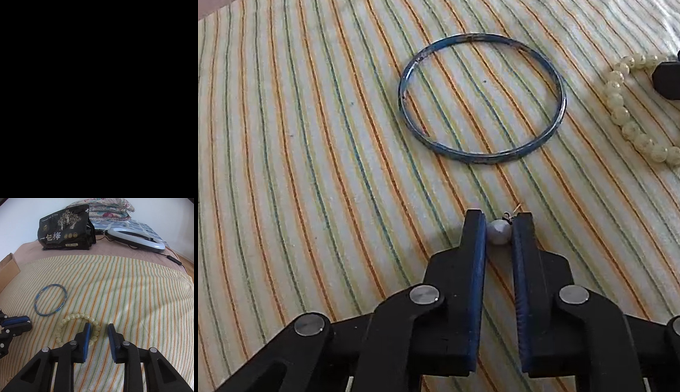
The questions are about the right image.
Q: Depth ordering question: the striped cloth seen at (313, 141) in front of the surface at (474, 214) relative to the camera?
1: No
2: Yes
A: 1
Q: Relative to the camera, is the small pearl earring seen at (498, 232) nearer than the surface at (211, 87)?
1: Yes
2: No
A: 1
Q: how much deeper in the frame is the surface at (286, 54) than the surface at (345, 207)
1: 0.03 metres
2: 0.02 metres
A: 1
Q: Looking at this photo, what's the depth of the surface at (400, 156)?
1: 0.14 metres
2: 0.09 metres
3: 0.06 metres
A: 1
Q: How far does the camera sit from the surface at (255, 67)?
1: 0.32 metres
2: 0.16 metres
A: 2
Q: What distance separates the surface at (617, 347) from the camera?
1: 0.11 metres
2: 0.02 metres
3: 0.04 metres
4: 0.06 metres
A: 4
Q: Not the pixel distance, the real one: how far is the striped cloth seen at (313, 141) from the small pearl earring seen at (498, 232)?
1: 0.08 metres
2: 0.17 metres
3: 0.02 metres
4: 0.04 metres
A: 1
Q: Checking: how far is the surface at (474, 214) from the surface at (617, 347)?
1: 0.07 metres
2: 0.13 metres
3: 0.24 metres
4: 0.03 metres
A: 1
